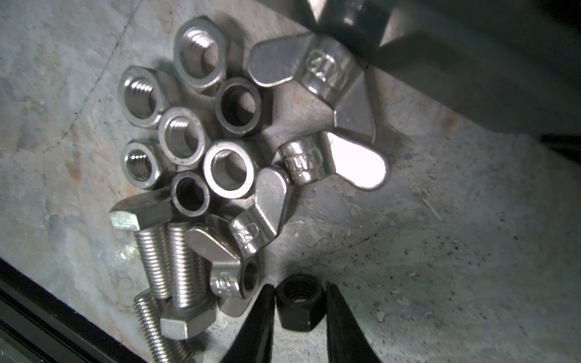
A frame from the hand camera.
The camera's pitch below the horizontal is 72 degrees.
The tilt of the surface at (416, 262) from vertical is 90 degrees.
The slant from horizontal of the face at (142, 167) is 16 degrees.
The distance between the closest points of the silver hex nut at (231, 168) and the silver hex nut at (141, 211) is 2.3 cm.
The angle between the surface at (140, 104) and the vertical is 72 degrees.
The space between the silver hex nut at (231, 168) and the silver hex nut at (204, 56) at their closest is 1.8 cm.
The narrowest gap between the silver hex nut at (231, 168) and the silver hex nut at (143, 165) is 2.2 cm.
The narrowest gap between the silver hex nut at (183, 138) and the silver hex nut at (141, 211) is 1.6 cm.
